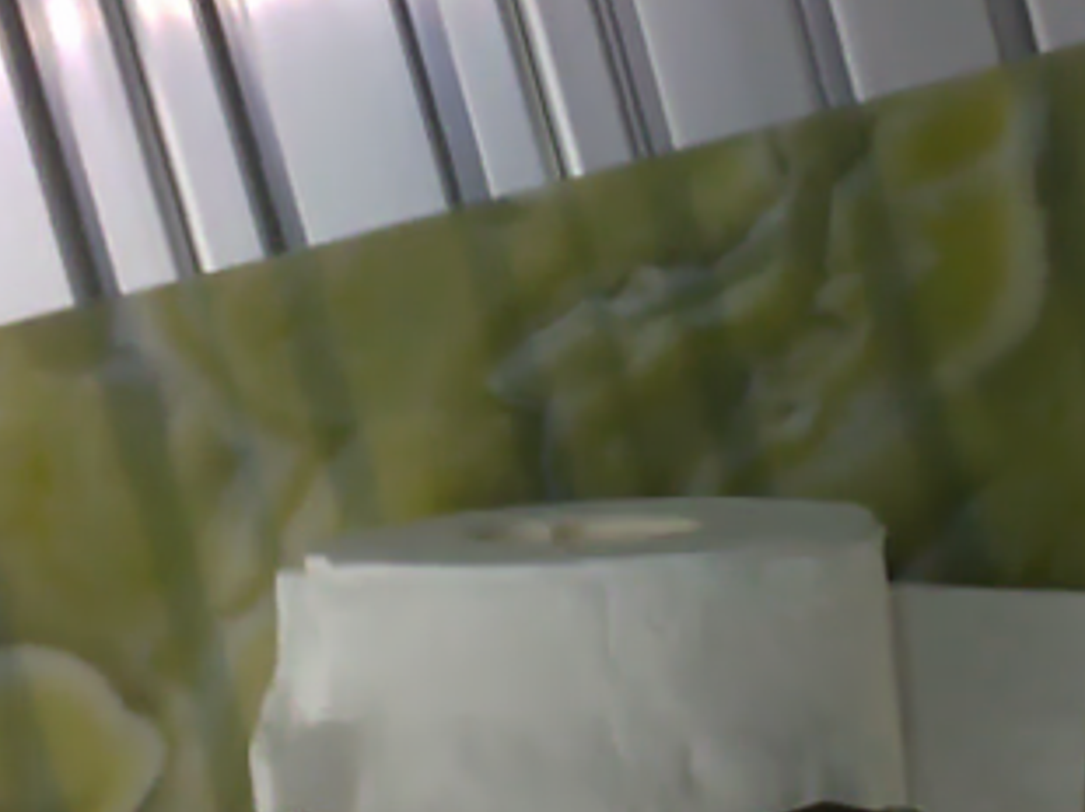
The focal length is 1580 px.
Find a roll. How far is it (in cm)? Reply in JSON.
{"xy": [589, 677], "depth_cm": 23.1}
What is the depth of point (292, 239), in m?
0.327
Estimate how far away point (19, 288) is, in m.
0.326
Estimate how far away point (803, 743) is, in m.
0.239
